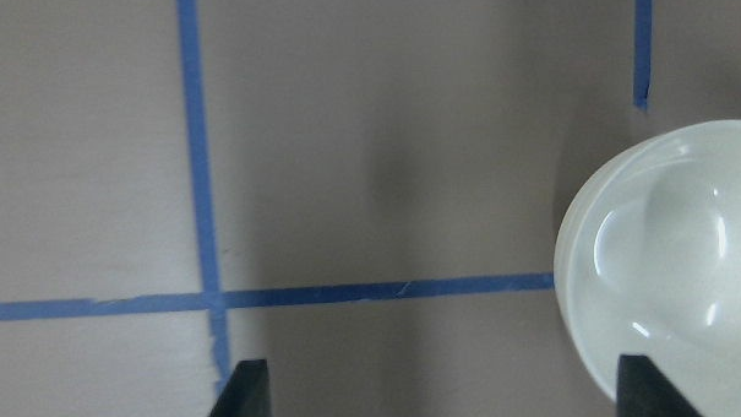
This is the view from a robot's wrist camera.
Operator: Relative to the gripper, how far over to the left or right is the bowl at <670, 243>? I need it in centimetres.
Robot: Roughly 14.3 centimetres right.
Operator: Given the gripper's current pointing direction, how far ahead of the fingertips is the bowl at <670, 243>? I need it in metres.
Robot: 0.165 metres from the fingertips.
